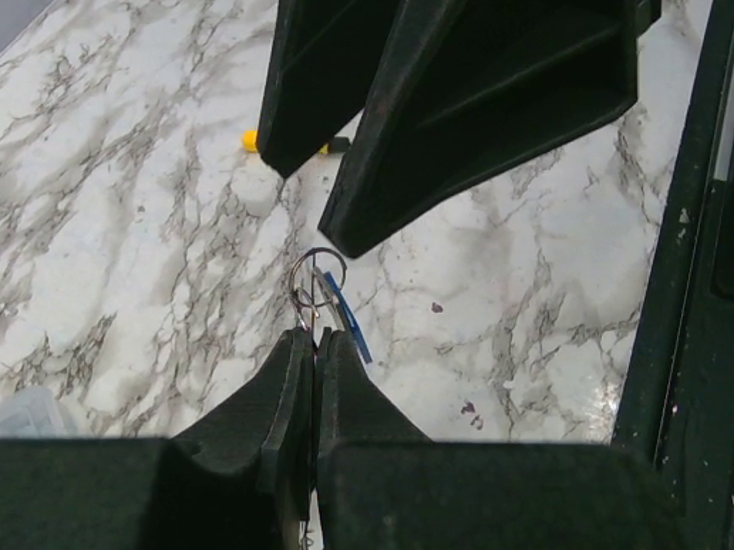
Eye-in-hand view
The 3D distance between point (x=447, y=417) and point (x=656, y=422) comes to 139 mm.
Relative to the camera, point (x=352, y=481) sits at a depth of 33 mm.
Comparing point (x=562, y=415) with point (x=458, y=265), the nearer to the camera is point (x=562, y=415).
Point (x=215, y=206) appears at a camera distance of 486 mm.
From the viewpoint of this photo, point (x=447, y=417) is 386 mm away.
